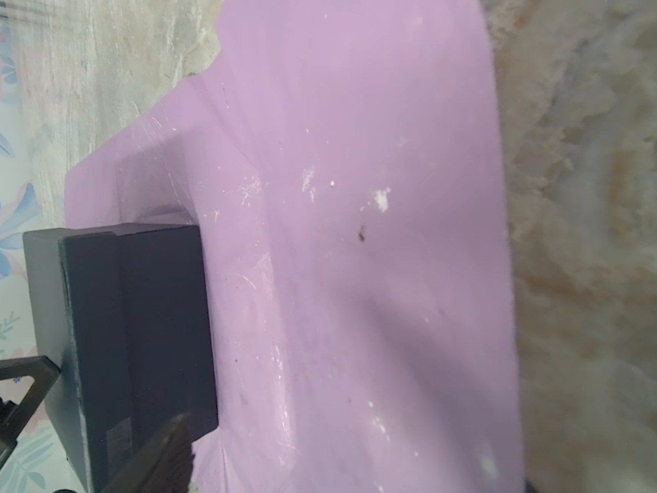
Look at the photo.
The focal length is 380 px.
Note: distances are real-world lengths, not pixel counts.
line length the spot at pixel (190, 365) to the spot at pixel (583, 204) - 21.3 centimeters
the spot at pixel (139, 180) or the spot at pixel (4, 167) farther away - The spot at pixel (4, 167)
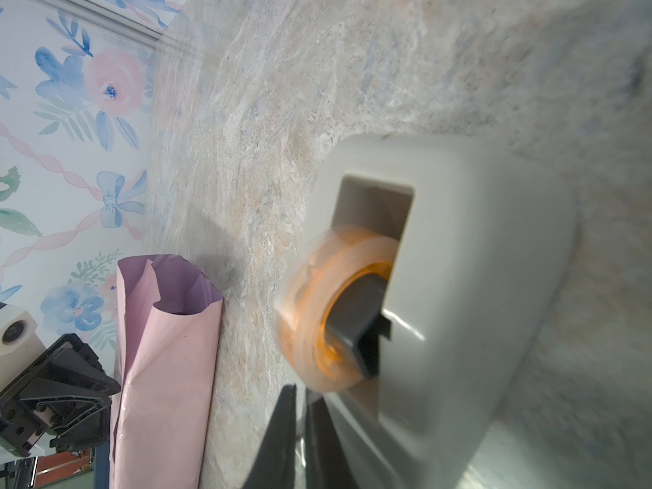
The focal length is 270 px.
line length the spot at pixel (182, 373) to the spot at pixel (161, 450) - 7.8 centimeters
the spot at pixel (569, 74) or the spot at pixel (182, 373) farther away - The spot at pixel (182, 373)
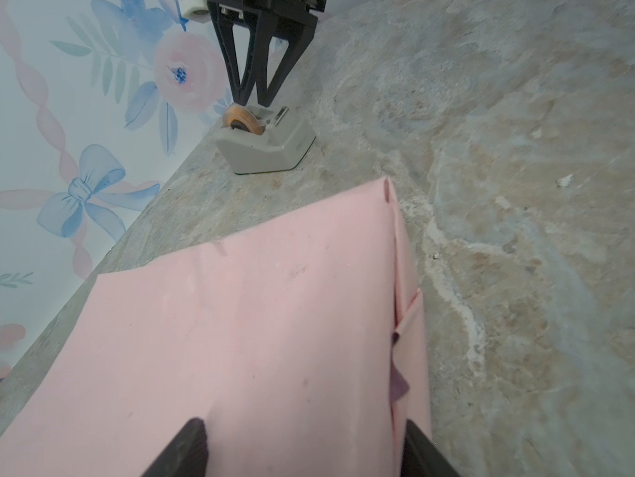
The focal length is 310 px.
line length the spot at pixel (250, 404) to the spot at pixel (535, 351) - 12.3 centimeters
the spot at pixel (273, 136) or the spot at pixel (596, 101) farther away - The spot at pixel (273, 136)
